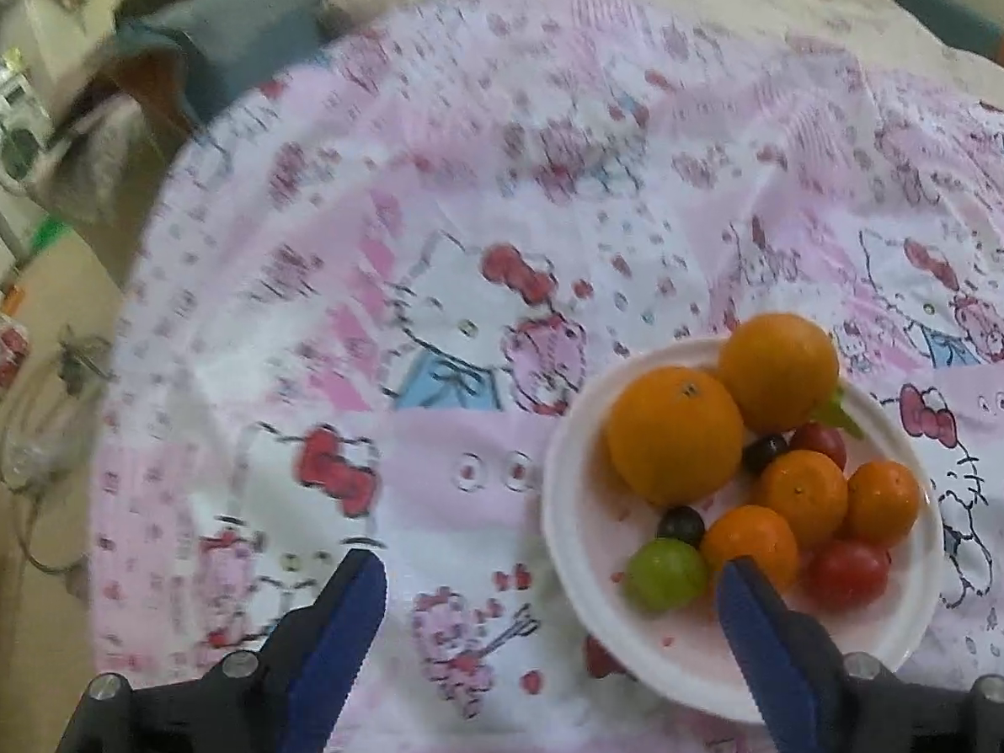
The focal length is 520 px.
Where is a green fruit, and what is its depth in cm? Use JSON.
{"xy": [670, 574], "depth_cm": 19.7}
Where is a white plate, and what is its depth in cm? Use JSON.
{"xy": [595, 520], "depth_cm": 22.6}
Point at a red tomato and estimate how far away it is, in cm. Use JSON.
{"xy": [847, 574], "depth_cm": 19.2}
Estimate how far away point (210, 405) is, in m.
0.235
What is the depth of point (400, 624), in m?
0.190
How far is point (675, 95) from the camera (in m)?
0.393
